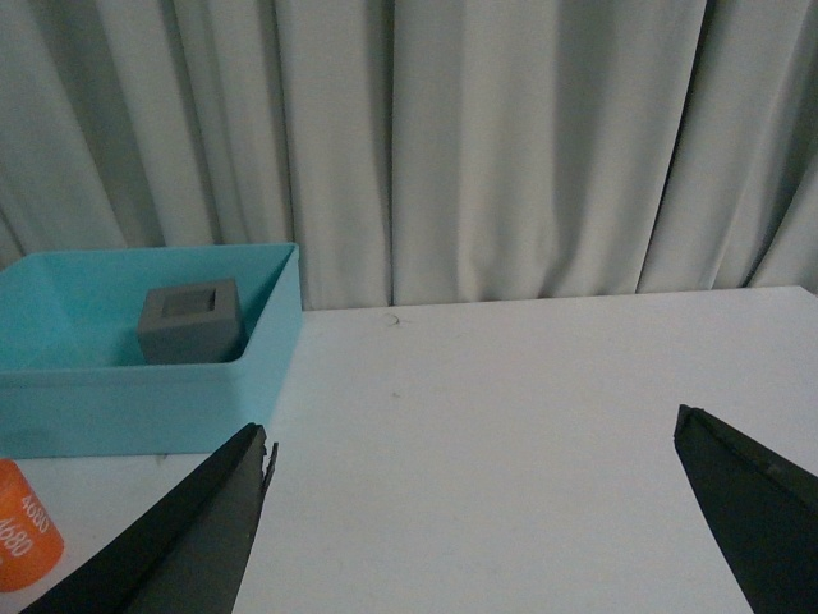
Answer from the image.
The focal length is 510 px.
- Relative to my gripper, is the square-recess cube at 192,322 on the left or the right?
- left
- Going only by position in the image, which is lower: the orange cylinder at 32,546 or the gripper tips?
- the orange cylinder at 32,546
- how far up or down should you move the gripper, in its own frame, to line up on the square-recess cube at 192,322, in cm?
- down 17.8 cm
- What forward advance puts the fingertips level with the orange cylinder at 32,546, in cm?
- 14.2 cm
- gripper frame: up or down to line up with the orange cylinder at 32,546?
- down
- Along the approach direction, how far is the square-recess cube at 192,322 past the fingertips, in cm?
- 33.4 cm
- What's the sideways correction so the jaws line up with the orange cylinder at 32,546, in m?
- left 0.266 m
